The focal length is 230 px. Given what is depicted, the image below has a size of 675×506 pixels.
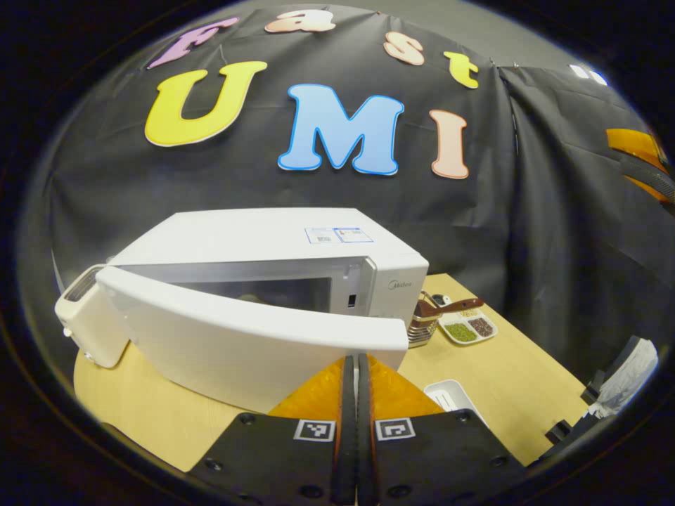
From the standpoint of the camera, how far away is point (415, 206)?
700mm

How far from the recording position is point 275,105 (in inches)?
18.68

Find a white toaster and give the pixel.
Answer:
(79, 316)

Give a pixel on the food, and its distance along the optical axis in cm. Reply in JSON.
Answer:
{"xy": [250, 297], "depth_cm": 42.1}

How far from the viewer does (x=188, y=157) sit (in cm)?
44.1

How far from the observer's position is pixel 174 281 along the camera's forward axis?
0.210m

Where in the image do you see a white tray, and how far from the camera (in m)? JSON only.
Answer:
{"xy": [451, 397], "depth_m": 0.298}

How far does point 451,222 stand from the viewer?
29.22 inches

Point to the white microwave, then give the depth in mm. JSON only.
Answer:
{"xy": [270, 239], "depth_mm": 298}

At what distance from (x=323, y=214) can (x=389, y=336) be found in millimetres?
349

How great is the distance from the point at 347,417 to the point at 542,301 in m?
1.064

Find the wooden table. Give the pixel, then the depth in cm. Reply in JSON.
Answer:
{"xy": [516, 394], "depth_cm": 26.6}

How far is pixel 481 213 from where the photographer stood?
0.756 m

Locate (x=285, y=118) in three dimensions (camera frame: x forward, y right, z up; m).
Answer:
(0.501, -0.149, 0.417)

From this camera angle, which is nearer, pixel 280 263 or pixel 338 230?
pixel 280 263

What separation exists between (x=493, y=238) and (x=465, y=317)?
473 mm

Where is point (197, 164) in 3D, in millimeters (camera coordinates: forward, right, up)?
(461, -371, 261)

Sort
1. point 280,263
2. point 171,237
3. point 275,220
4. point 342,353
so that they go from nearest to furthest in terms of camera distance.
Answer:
point 342,353 < point 280,263 < point 171,237 < point 275,220

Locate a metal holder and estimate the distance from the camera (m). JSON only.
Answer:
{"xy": [424, 325], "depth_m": 0.421}

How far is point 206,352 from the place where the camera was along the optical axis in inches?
6.02

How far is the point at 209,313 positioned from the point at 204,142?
551mm

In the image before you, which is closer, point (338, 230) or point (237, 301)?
point (237, 301)

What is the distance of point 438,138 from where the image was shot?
64.0 cm
